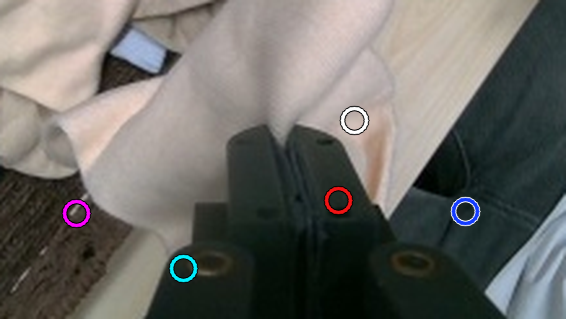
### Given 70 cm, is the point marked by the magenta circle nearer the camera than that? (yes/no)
Yes.

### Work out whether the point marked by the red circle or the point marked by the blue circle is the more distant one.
The point marked by the blue circle is the more distant one.

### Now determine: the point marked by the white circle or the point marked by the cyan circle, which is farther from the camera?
The point marked by the white circle is the farther one.

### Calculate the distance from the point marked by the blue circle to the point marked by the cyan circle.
Just about 49.8 cm.

